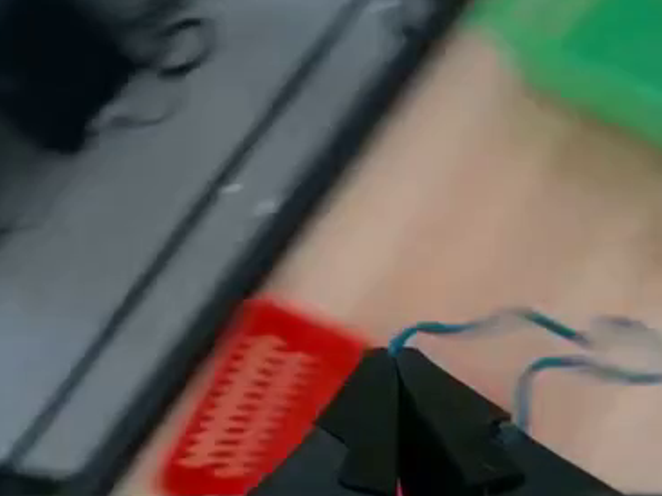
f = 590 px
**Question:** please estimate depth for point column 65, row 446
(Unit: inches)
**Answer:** 62.9in

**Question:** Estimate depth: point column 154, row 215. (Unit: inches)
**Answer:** 74.8in

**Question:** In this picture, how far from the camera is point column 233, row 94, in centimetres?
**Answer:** 201.9cm

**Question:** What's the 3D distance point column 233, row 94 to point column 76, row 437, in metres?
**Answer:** 1.189m

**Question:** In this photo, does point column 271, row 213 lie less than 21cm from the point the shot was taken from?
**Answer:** no

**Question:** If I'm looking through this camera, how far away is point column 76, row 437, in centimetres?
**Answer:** 159.0cm

